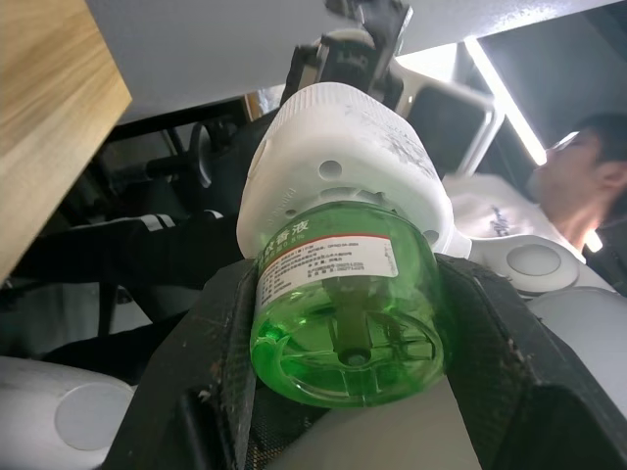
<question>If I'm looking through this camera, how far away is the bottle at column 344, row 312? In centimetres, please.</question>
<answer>6.9 centimetres</answer>
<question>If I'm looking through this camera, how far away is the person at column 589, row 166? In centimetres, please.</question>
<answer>84.5 centimetres</answer>
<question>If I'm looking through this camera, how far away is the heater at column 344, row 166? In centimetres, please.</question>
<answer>9.0 centimetres</answer>
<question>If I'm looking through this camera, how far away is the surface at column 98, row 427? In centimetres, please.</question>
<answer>29.8 centimetres</answer>
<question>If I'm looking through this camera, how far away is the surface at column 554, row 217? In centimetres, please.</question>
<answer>89.0 centimetres</answer>
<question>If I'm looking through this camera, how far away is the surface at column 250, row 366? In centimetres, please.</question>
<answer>7.5 centimetres</answer>
